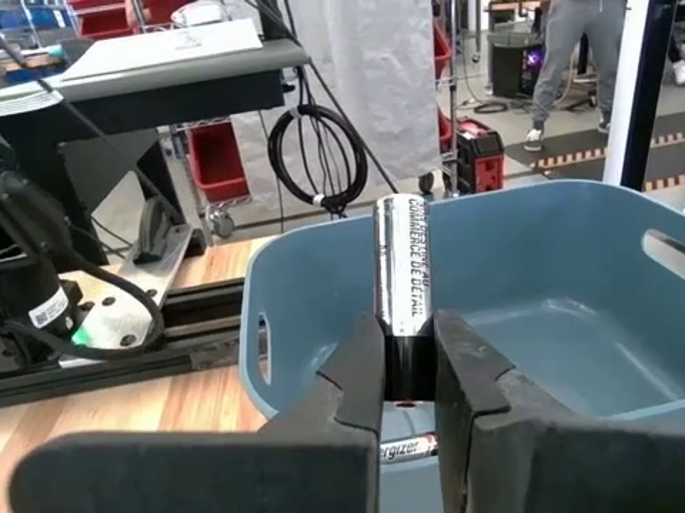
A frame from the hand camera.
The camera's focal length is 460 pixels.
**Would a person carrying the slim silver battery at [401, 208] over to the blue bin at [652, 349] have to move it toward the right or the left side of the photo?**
right

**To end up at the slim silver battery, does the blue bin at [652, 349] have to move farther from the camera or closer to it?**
closer

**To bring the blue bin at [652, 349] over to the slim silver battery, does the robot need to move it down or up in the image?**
up

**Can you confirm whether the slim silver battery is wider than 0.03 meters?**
no

